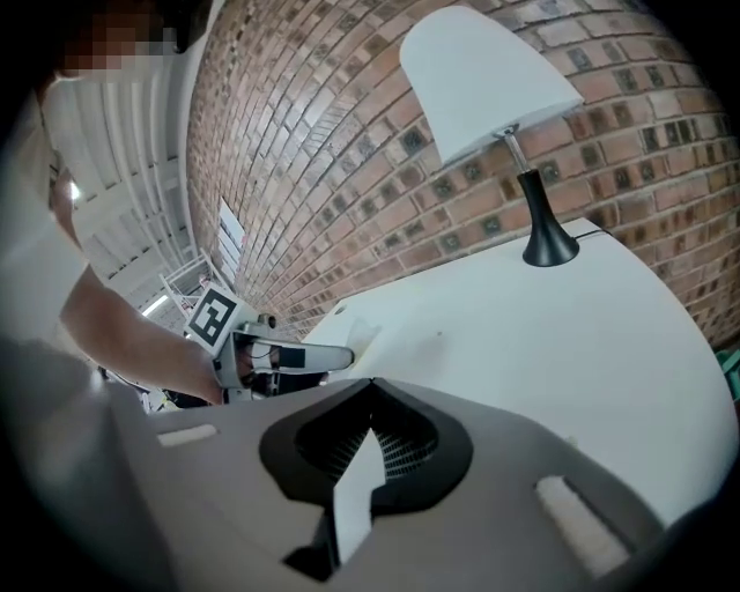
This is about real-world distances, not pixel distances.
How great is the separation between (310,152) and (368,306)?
491mm

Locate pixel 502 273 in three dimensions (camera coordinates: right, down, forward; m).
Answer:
(0.224, -0.037, 0.256)

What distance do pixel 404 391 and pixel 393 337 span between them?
219 millimetres

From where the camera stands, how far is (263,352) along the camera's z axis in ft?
0.514

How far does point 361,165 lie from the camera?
38.0 centimetres

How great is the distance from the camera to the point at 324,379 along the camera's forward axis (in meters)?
0.197

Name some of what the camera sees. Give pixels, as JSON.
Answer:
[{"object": "table lamp", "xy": [545, 227]}]

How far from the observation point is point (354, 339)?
0.201 metres

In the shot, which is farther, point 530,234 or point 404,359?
point 530,234

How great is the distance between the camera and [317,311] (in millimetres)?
958

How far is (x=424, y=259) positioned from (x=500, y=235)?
196 mm

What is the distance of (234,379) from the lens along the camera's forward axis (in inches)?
5.19

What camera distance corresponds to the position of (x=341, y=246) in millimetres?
579

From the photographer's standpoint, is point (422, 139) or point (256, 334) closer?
point (256, 334)

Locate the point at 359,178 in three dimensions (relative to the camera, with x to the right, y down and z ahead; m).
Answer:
(-0.032, -0.303, 0.405)

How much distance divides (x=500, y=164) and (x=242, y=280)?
1.871m

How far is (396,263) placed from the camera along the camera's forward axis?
0.512 metres

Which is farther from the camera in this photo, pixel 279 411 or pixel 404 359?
pixel 404 359
